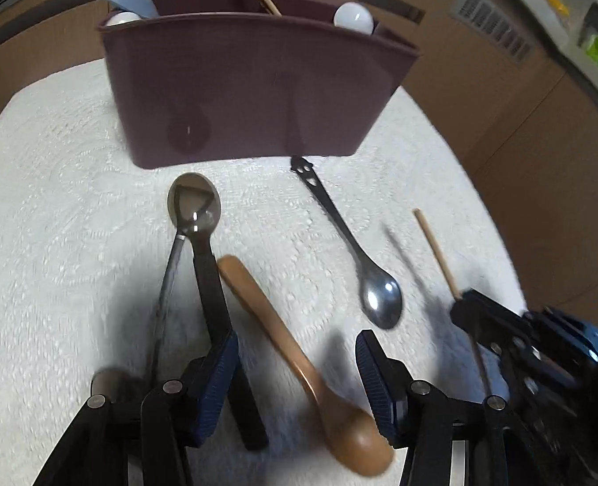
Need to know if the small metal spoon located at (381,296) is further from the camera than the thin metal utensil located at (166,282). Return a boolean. true
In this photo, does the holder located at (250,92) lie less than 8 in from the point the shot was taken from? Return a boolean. true
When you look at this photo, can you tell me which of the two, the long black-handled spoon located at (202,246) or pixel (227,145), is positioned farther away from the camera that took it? pixel (227,145)
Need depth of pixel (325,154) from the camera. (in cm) approximately 20.2 cm
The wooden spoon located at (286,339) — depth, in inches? approximately 5.1 in
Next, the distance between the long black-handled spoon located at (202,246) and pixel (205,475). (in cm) approximately 12.2 cm
